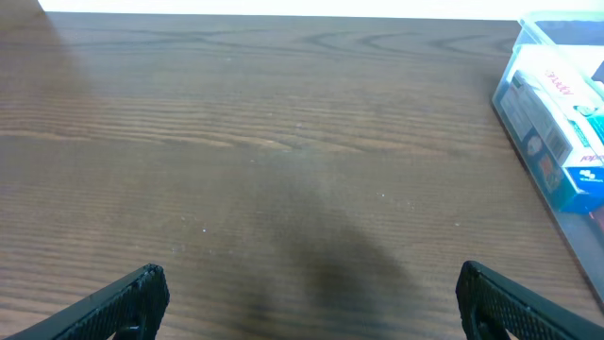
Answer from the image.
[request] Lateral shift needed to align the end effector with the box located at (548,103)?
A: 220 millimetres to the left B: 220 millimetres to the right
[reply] B
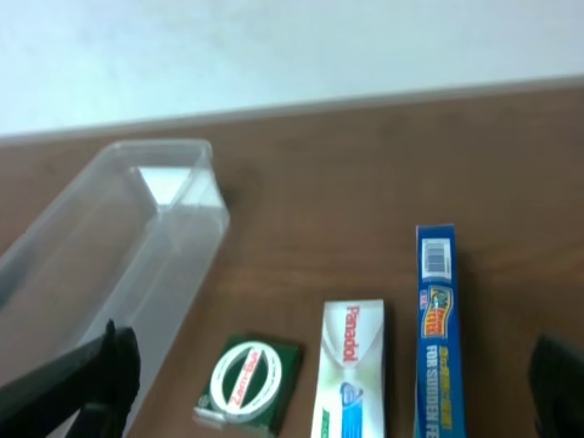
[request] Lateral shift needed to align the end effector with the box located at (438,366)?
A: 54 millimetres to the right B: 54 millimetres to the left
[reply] A
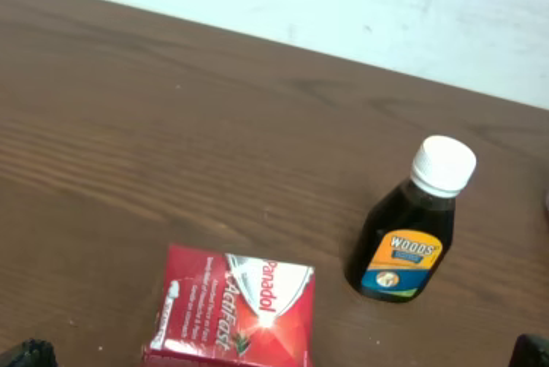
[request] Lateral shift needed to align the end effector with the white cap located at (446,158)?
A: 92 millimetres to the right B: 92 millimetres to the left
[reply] A
